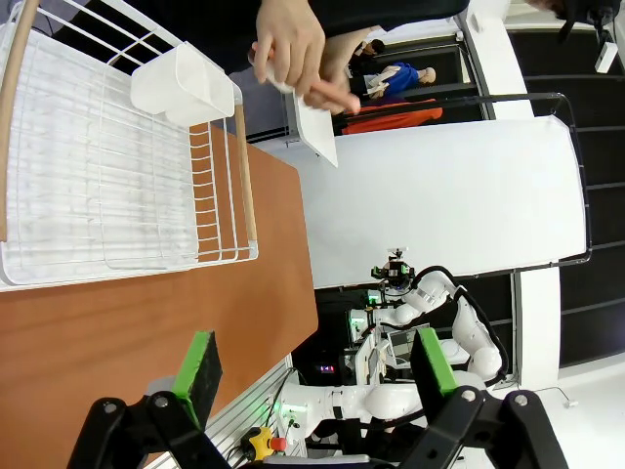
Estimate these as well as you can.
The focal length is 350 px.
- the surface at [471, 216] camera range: 180 cm
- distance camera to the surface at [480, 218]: 179 cm
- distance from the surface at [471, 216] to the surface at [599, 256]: 307 cm
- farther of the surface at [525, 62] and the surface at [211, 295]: the surface at [525, 62]
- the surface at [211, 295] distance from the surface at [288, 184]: 60 cm
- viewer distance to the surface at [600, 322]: 331 cm
